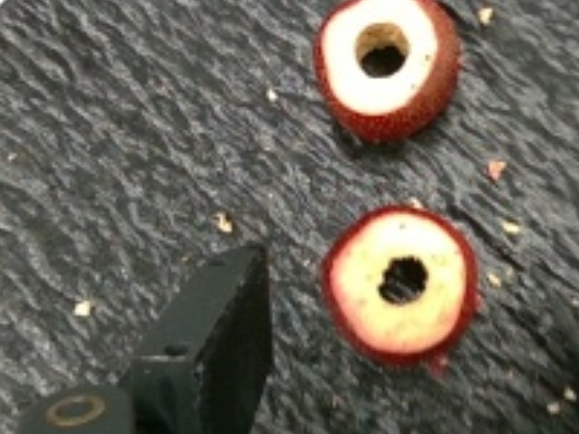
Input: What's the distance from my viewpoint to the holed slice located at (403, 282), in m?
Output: 0.120 m.
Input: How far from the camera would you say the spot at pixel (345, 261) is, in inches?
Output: 4.7 in.
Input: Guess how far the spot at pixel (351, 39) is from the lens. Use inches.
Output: 4.9 in.
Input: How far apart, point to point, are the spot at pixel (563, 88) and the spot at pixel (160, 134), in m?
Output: 0.090 m.
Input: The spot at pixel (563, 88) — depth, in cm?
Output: 12.8 cm.
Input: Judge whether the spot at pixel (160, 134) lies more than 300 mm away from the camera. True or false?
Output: False.
